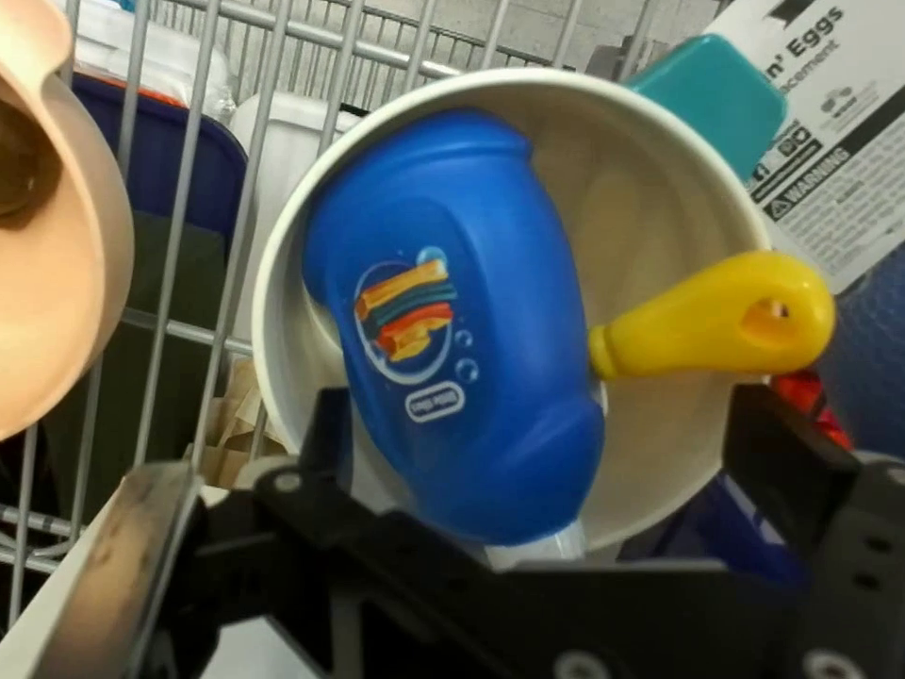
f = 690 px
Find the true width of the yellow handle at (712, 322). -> approx. 24 mm
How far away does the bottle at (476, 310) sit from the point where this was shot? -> approx. 157 mm
